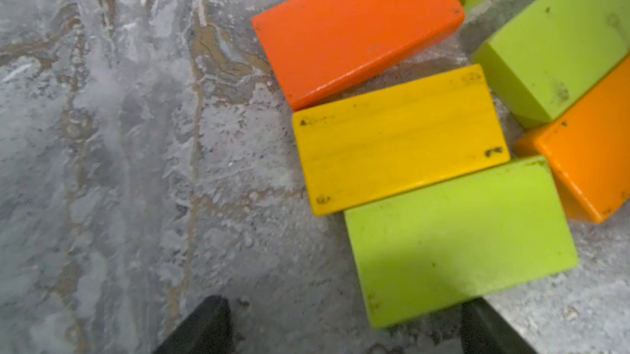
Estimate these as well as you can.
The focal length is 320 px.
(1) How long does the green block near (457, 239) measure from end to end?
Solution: Approximately 56 mm.
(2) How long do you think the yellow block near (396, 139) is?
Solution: Around 56 mm long.
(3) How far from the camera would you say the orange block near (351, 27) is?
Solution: About 94 mm from the camera.
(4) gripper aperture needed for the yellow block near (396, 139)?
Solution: 27 mm, roughly.
